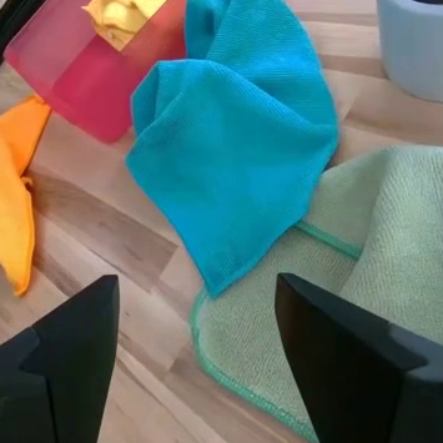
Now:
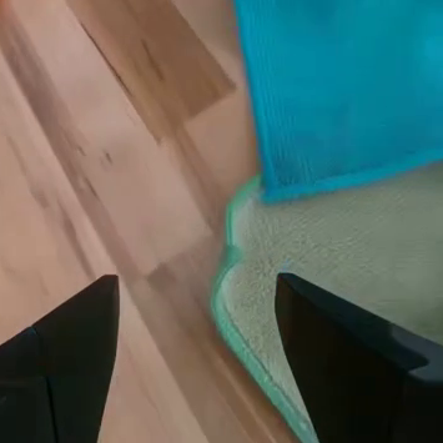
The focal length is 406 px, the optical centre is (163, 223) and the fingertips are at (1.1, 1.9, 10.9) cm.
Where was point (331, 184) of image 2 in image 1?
[240, 272]
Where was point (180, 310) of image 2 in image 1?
[194, 381]
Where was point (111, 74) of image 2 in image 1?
[114, 268]
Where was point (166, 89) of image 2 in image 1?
[144, 263]
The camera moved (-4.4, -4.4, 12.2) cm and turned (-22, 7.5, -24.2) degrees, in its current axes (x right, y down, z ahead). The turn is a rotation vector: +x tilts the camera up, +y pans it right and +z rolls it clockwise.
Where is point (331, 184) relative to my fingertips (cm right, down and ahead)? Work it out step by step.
In image 1: (240, 272)
Lens distortion: small
Without the rotation = (240, 272) rotated by (22, -7.5, 24.2) degrees = (194, 135)
Shift in x = 194 − 331 = -137 px
Pixels from centre = 194 − 163 = 31 px
Depth = (focal length × move right − pixels from centre × move ahead) ÷ shift = (406 × (-4.4) − 31 × 12.2) ÷ (-137) = (-1786.4 − 378.2) ÷ (-137) = -2164.6 ÷ (-137) = 15.8 cm
Right of the camera = (x − centre x) × depth ÷ focal length = (331 − 163) × 15.8 ÷ 406 = 6.5 cm
Down from the camera = (y − centre y) × depth ÷ focal length = (184 − 223) × 15.8 ÷ 406 = -1.5 cm
From the fingertips = (right, down, depth) − fingertips = (6.5, -1.5, 15.8) − (1.1, 1.9, 10.9) = (5.4, -3.4, 4.9) cm
Between the fingers? no
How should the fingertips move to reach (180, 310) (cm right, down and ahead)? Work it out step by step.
In image 1: (194, 381)
Lens distortion: small
Without the rotation = (194, 381) rotated by (22, -7.5, 24.2) degrees = (110, 210)
Shift in y = 210 − 310 = -100 px
Pixels from centre = 210 − 223 = -13 px
Depth = (focal length × move down − pixels from centre × move ahead) ÷ shift = (406 × (-4.4) − (-13) × 12.2) ÷ (-100) = (-1786.4 − (-158.6)) ÷ (-100) = -1627.8 ÷ (-100) = 16.3 cm
Right of the camera = (x − centre x) × depth ÷ focal length = (180 − 163) × 16.3 ÷ 406 = 0.7 cm
Down from the camera = (y − centre y) × depth ÷ focal length = (310 − 223) × 16.3 ÷ 406 = 3.5 cm
From the fingertips = (right, down, depth) − fingertips = (0.7, 3.5, 16.3) − (1.1, 1.9, 10.9) = (-0.4, 1.6, 5.4) cm
Between the fingers? no
